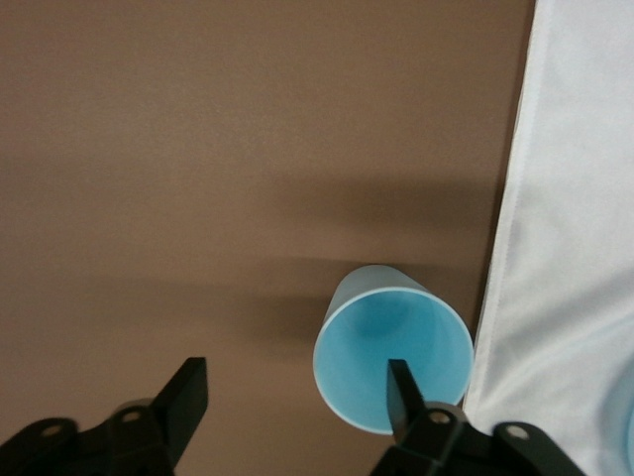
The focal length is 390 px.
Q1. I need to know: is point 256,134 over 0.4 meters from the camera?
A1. Nope

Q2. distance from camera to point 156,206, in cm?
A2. 25.7 centimeters from the camera.

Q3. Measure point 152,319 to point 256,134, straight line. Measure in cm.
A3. They're about 14.9 centimeters apart.

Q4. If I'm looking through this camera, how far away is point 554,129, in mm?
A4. Around 243 millimeters.

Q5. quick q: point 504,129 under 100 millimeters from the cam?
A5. Nope

